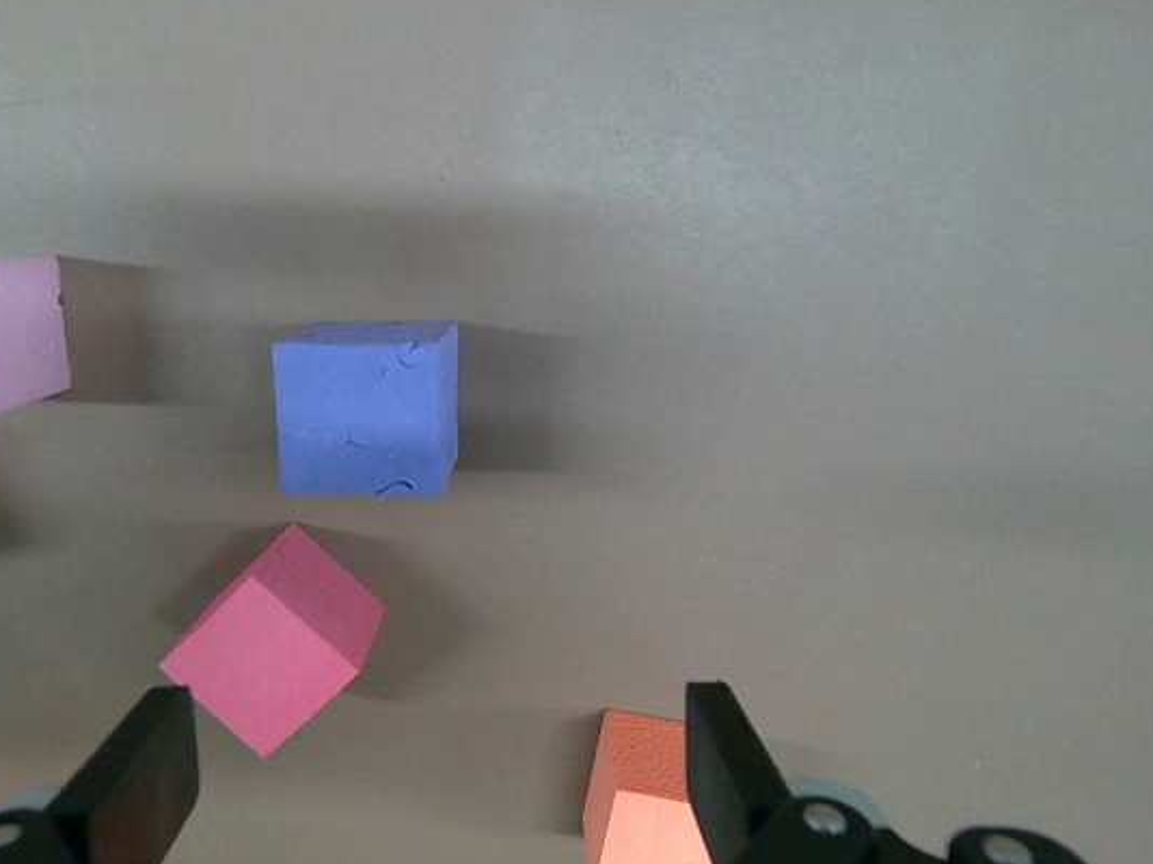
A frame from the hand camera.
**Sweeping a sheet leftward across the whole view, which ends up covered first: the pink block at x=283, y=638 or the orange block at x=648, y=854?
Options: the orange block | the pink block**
the orange block

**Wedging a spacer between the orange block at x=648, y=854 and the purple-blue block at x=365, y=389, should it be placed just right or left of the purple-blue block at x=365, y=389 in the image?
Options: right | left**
right

